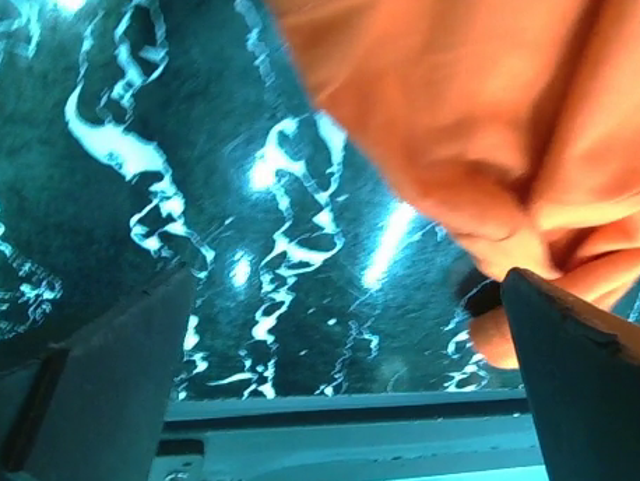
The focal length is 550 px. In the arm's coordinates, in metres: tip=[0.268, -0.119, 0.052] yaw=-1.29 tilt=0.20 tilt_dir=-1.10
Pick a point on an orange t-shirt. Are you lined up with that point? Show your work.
Orange t-shirt: pixel (556, 51)
Spot straight below the gripper: (325, 171)
Error right in the image: about 0.064 m
Error up in the image: about 0.043 m
Image right, in the arm's axes = (cos(yaw), sin(yaw)) = (cos(-1.29), sin(-1.29)) = (0.277, -0.961)
Image up, in the arm's axes = (-sin(yaw), cos(yaw)) = (0.961, 0.277)
Move = error right * image right + error up * image up = 0.064 * (0.277, -0.961) + 0.043 * (0.961, 0.277) = (0.059, -0.050) m
Goal = tip + move = (0.268, -0.119) + (0.059, -0.050) = (0.327, -0.169) m
Length of the move = sqrt(0.059^2 + (-0.050)^2) = 0.077 m
Lined up (within 0.02 m)? 0.077 >= 0.02, so no
